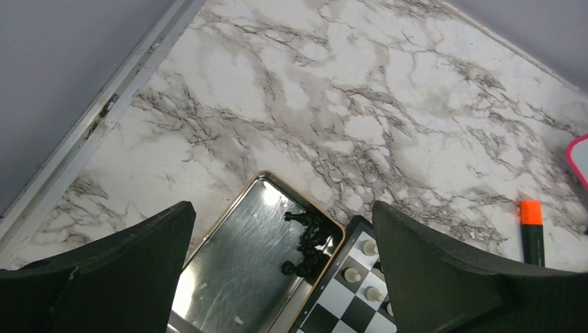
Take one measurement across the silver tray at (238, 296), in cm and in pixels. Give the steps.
Actual size ≈ 13.1 cm
Edge pixels: (203, 241), (304, 303)
Apparent size = √((304 − 203)² + (303 − 241)²) = 119 px
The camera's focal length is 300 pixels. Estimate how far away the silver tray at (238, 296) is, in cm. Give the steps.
Depth = focal length × actual size / apparent size = 300 × 13.1 / 119 = 33.0 cm
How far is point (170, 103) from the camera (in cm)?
35.6
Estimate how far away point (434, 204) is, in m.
0.40
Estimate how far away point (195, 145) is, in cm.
35.2
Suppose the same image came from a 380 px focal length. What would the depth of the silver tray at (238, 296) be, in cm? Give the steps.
Depth = focal length × actual size / apparent size = 380 × 13.1 / 119 = 41.8 cm
